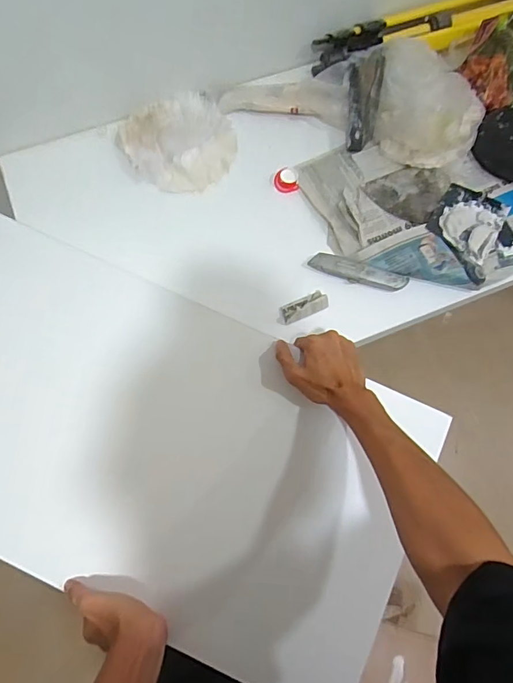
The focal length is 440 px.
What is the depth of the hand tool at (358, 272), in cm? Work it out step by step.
Opposite edges: (311, 258), (405, 286)
Actual span across the view ≈ 14.9 cm
Span in the image = √((405 − 311)² + (286 − 258)²) = 98 px
Depth = focal length × actual span / span in the image = 440 × 14.9 / 98 = 66.9 cm
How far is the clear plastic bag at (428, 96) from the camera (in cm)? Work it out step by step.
Opposite edges: (422, 42), (422, 168)
Actual span across the view ≈ 20.3 cm
Span in the image = 168 − 42 = 126 px
Depth = focal length × actual span / span in the image = 440 × 20.3 / 126 = 70.9 cm
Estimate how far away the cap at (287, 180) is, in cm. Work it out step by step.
Opposite edges: (285, 167), (285, 194)
Actual span across the view ≈ 4.3 cm
Span in the image = 194 − 167 = 27 px
Depth = focal length × actual span / span in the image = 440 × 4.3 / 27 = 70.1 cm
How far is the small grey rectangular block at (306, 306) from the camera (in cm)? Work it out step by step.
Opposite edges: (279, 318), (327, 297)
Actual span across the view ≈ 7.9 cm
Span in the image = √((327 − 279)² + (318 − 297)²) = 52 px
Depth = focal length × actual span / span in the image = 440 × 7.9 / 52 = 66.8 cm
